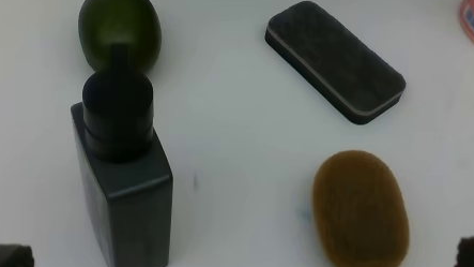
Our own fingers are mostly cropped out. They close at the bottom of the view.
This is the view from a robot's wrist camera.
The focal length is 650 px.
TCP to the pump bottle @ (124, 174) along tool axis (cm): 16.4
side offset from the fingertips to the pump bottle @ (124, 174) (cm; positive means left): +5.0
